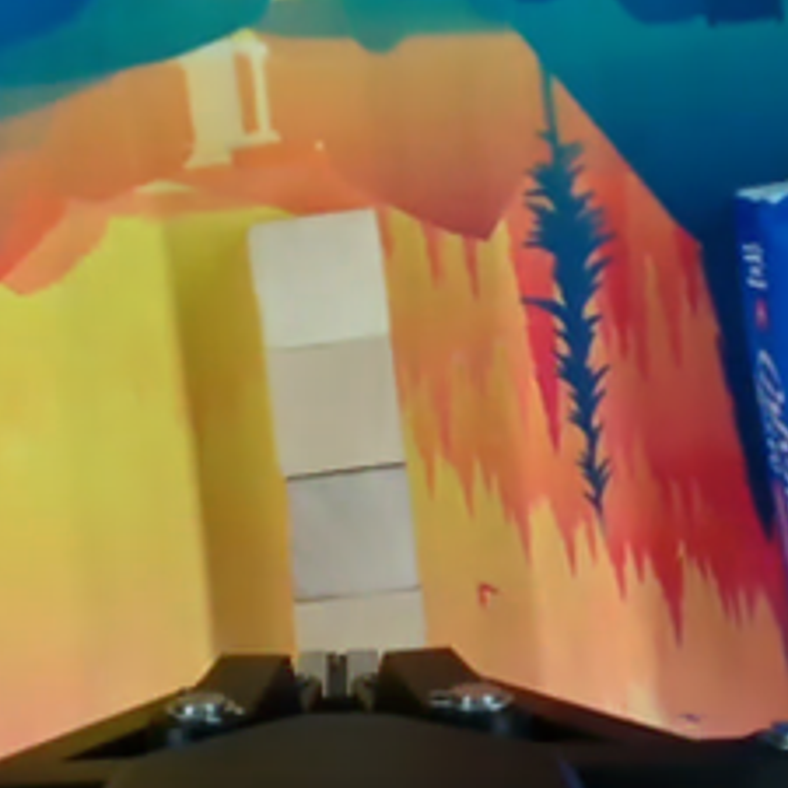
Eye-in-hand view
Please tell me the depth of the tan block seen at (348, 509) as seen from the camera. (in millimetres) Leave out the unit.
364
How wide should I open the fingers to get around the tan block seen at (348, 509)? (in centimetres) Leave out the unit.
2.7
